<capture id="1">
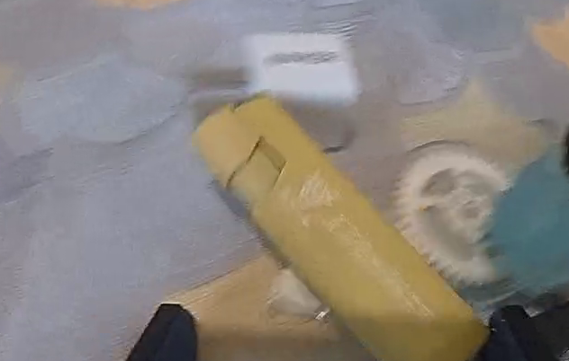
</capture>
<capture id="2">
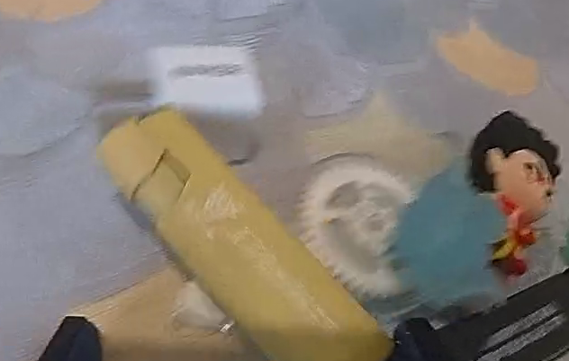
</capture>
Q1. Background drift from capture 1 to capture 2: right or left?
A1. left

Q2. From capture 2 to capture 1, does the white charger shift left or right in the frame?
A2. right

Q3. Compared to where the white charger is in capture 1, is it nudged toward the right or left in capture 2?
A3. left

